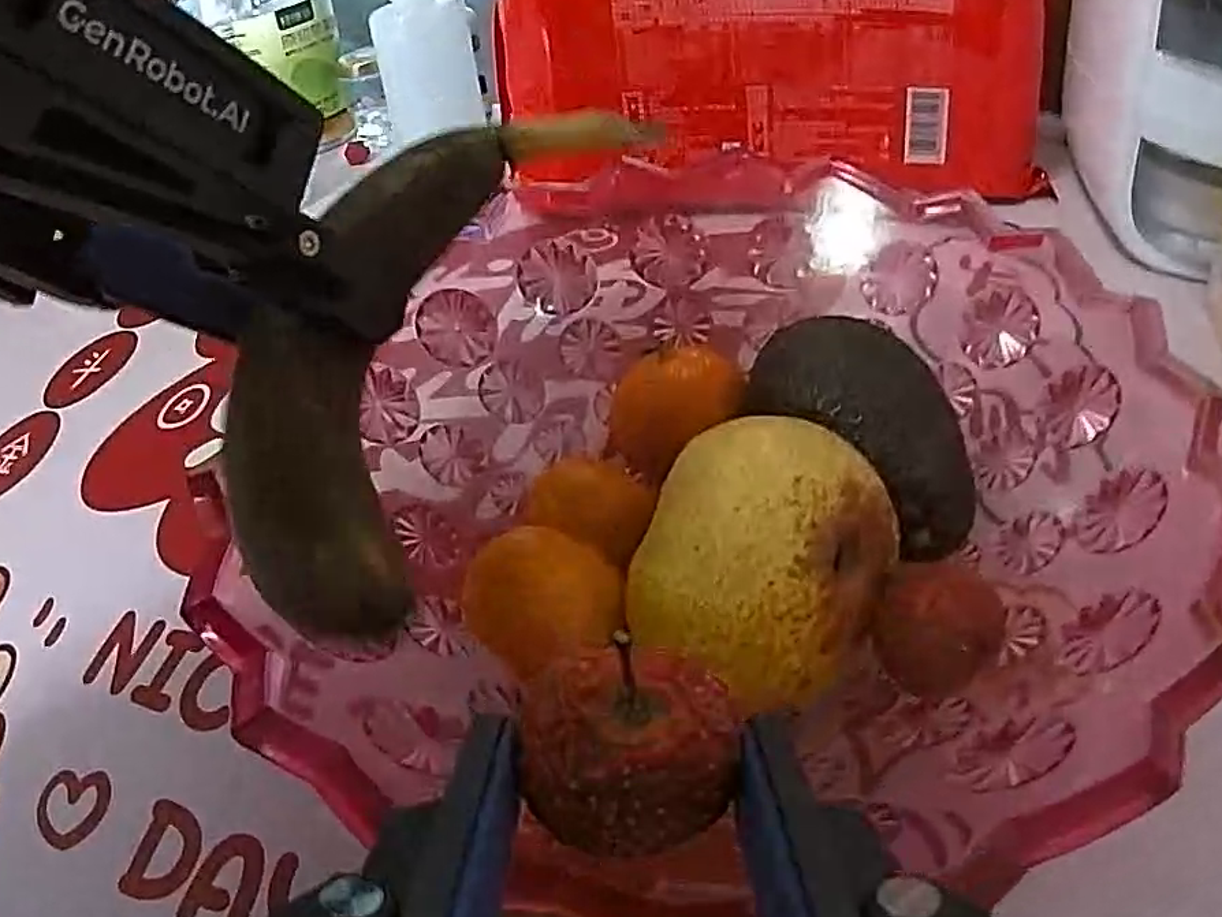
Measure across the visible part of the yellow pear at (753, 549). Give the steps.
True span ≈ 5.5 cm
Endpoints: (661, 491), (869, 623)
Span in pixels = sqrt((869 - 661)^2 + (623 - 491)^2) = 246 px
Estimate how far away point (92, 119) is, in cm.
8.0
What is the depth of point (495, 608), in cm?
19.1
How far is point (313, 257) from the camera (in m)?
0.144
